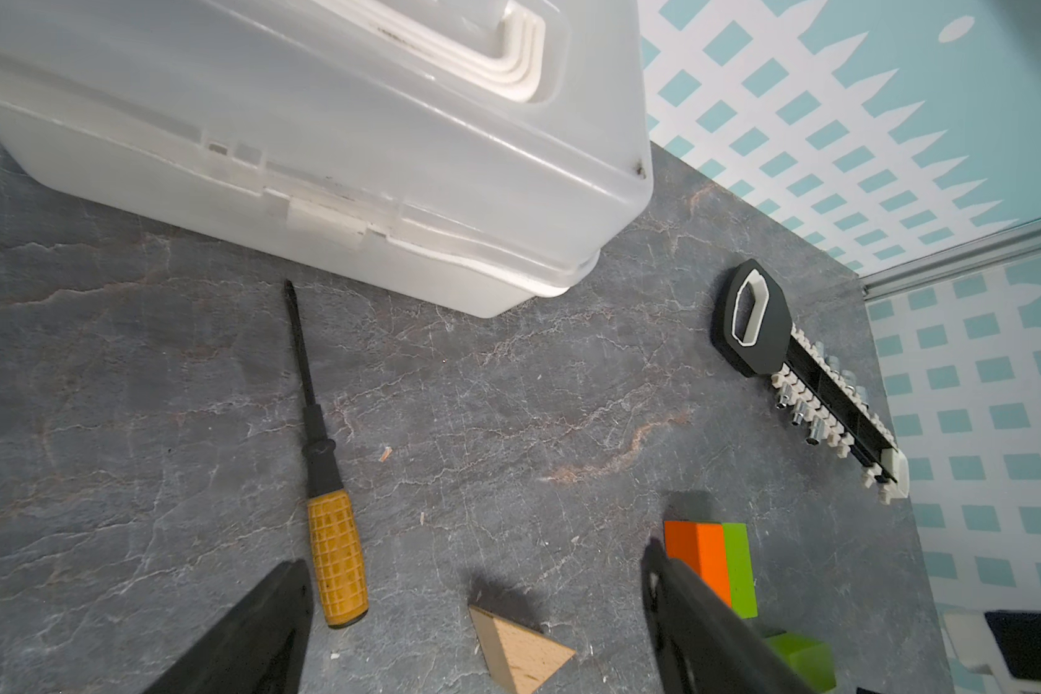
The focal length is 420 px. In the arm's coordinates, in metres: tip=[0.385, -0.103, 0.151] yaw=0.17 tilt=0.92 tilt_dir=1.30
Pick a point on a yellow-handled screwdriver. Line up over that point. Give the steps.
Yellow-handled screwdriver: pixel (337, 549)
Where the gripper would land: (349, 549)
Error right in the image ≈ -0.005 m
Error up in the image ≈ 0.000 m
Image right, in the arm's axes = (cos(yaw), sin(yaw)) = (cos(0.17), sin(0.17)) = (0.986, 0.169)
Image up, in the arm's axes = (-sin(yaw), cos(yaw)) = (-0.169, 0.986)
Move = error right × image right + error up × image up = -0.005 × (0.986, 0.169) + 0.000 × (-0.169, 0.986) = (-0.005, -0.001) m
New position = tip + move = (0.385, -0.103) + (-0.005, -0.001) = (0.380, -0.104) m
Length of the move = √((-0.005)² + (-0.001)²) = 0.005 m
Lined up before moving (within 0.02 m)? 0.005 < 0.02, so yes
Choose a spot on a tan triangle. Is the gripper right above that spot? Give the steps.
Tan triangle: pixel (522, 657)
Where the gripper would land: (349, 549)
Error right in the image ≈ 0.091 m
Error up in the image ≈ -0.051 m
Image right, in the arm's axes = (cos(yaw), sin(yaw)) = (cos(0.17), sin(0.17)) = (0.986, 0.169)
Image up, in the arm's axes = (-sin(yaw), cos(yaw)) = (-0.169, 0.986)
Move = error right × image right + error up × image up = 0.091 × (0.986, 0.169) + (-0.051) × (-0.169, 0.986) = (0.098, -0.035) m
New position = tip + move = (0.385, -0.103) + (0.098, -0.035) = (0.483, -0.138) m
Length of the move = √(0.098² + (-0.035)²) = 0.104 m
Lined up (within 0.02 m)? 0.104 ≥ 0.02, so no
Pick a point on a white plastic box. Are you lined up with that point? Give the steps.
White plastic box: pixel (411, 141)
Where the gripper would land: (349, 549)
Error right in the image ≈ -0.014 m (measured in the arm's xy plane; from this camera angle, the point appears right of the landing spot)
Error up in the image ≈ 0.131 m
Image right, in the arm's axes = (cos(yaw), sin(yaw)) = (cos(0.17), sin(0.17)) = (0.986, 0.169)
Image up, in the arm's axes = (-sin(yaw), cos(yaw)) = (-0.169, 0.986)
Move = error right × image right + error up × image up = -0.014 × (0.986, 0.169) + 0.131 × (-0.169, 0.986) = (-0.036, 0.127) m
New position = tip + move = (0.385, -0.103) + (-0.036, 0.127) = (0.349, 0.024) m
Length of the move = √((-0.036)² + 0.127²) = 0.132 m
Lined up (within 0.02 m)? 0.132 ≥ 0.02, so no
